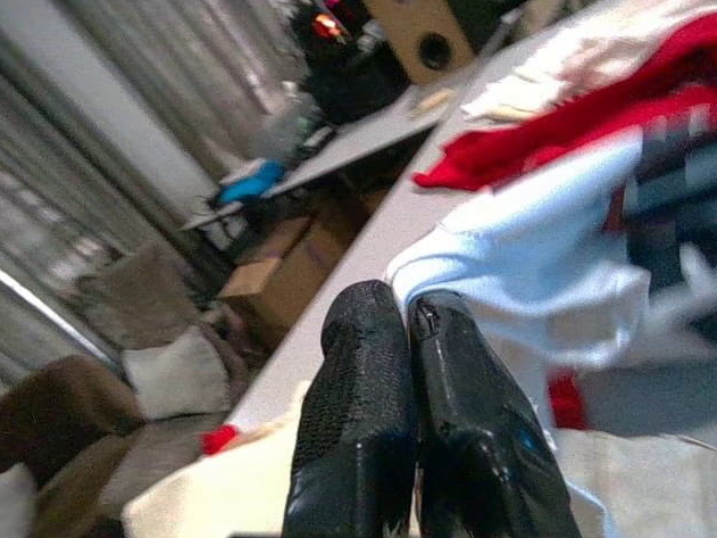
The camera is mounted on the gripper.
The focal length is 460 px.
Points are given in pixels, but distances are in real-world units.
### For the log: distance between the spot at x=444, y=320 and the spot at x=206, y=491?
362 mm

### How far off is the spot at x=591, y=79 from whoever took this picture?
641 mm

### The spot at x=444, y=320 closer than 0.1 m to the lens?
yes

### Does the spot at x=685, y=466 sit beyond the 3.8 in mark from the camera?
yes

